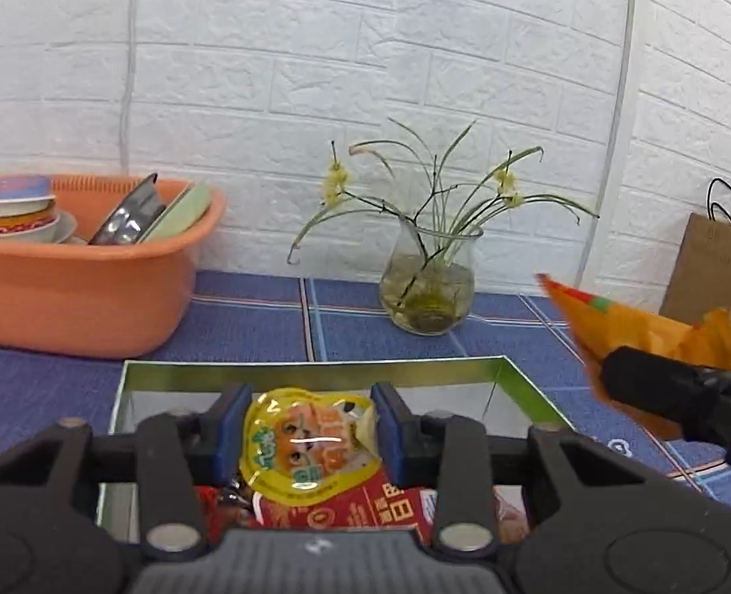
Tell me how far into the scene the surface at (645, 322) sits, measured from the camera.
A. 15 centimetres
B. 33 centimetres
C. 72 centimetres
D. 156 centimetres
A. 15 centimetres

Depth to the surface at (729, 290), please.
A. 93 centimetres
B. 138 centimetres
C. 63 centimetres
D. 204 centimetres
C. 63 centimetres

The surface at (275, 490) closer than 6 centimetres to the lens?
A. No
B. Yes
A. No

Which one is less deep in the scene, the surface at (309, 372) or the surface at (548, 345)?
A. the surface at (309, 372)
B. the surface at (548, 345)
A. the surface at (309, 372)

